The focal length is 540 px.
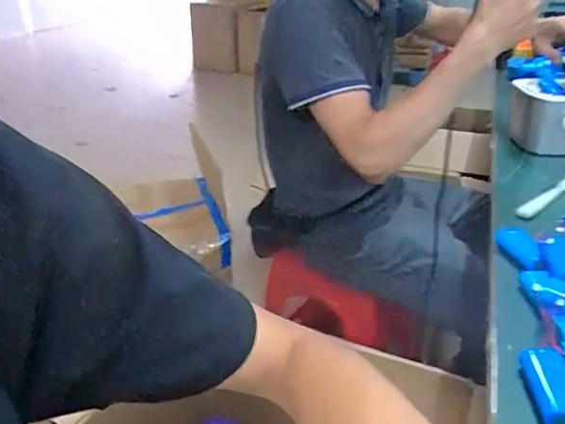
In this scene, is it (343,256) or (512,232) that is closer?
(512,232)

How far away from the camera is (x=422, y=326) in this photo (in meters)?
1.159

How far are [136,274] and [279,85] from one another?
2.220ft

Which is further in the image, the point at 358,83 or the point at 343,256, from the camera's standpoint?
the point at 343,256

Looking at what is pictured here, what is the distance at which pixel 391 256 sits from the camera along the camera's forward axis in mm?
1028

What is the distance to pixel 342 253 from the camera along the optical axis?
1079 mm

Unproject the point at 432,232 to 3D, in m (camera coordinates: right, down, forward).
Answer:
(0.280, 0.038, 0.993)

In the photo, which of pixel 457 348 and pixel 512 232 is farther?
pixel 457 348

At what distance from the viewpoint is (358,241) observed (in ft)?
3.495

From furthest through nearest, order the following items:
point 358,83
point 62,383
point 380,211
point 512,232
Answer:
point 380,211 > point 358,83 > point 512,232 > point 62,383

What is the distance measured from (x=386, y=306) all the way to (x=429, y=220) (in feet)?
0.797

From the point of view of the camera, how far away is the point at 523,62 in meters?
1.212

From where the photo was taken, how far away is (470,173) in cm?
202.3

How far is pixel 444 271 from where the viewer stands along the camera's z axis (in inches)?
38.79

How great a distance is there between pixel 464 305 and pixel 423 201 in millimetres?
228

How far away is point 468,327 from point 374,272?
24.1 centimetres

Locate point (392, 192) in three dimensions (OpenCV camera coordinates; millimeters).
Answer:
(212, -38, 1029)

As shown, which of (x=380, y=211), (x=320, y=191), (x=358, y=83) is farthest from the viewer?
(x=320, y=191)

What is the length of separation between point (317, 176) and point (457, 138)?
3.439 feet

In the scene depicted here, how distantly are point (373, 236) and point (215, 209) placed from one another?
0.476 m

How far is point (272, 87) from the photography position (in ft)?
3.102

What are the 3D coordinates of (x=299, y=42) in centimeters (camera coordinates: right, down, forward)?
(2.3, -23.0, 73.6)

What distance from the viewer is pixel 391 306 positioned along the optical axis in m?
1.142
